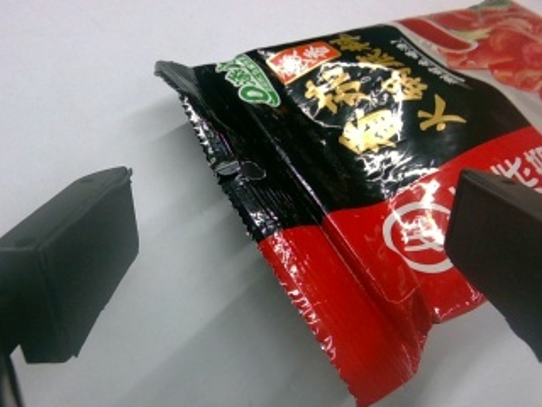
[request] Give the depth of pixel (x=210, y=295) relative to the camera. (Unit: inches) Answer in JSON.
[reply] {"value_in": 6}
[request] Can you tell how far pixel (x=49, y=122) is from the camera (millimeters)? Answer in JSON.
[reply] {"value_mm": 192}
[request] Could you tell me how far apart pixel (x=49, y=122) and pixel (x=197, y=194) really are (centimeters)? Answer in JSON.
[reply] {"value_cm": 9}
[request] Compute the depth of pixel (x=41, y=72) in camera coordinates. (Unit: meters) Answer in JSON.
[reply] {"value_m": 0.22}
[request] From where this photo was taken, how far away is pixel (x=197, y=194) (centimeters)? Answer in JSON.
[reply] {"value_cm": 17}
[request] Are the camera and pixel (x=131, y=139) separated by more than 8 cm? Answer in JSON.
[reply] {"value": true}
